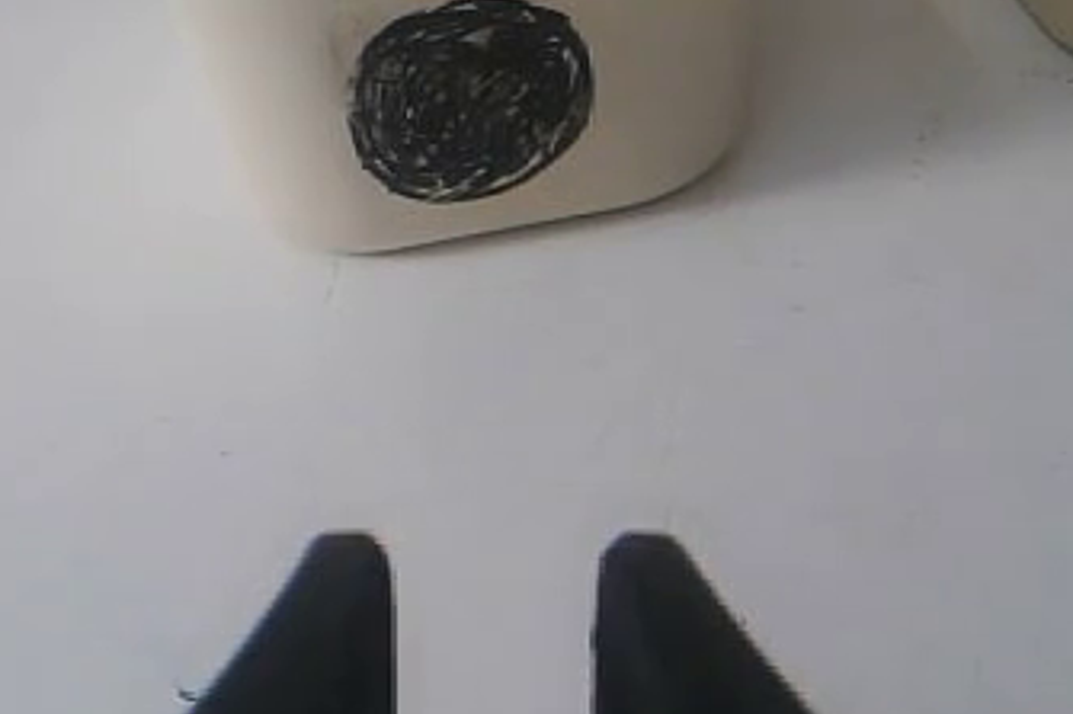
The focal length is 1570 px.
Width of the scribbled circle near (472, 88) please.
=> 6.9 cm
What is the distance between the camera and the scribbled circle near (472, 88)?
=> 43.3 cm
